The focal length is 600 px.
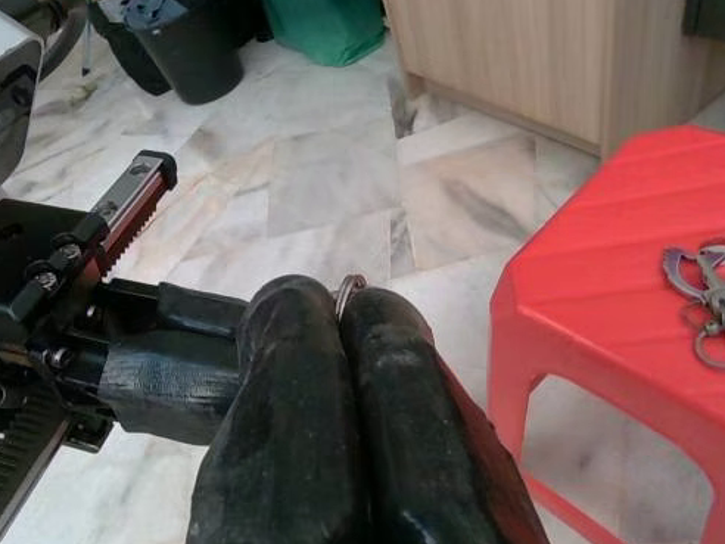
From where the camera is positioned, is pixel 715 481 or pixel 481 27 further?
pixel 481 27

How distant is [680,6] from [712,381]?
77.2 centimetres

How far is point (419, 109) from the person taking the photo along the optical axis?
55.04 inches

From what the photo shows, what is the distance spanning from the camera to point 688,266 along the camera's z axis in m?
0.456

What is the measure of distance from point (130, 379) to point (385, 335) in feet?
0.228

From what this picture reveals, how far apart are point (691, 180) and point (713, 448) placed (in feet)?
0.748

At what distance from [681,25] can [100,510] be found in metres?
1.246

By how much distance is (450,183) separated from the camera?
1.205 meters

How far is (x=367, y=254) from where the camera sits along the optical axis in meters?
1.149

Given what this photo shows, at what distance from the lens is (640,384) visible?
42.1cm

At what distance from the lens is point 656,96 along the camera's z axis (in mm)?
1028

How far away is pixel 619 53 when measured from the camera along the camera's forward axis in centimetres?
91.9

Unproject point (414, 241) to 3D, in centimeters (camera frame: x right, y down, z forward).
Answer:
(9.9, -5.7, 113.2)

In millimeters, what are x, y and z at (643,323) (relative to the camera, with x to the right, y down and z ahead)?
(205, 38, 440)

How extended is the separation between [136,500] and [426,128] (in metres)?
0.964

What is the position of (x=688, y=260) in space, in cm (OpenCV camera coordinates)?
(24.6, -0.8, 45.8)

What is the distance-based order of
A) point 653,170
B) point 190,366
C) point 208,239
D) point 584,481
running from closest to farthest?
1. point 190,366
2. point 653,170
3. point 584,481
4. point 208,239

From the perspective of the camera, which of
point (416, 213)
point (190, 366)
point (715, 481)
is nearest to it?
point (190, 366)

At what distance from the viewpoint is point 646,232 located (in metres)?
0.491

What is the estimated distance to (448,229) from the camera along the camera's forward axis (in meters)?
1.127

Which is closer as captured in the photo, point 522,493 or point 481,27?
point 522,493

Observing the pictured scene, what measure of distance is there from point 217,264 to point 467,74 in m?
0.659
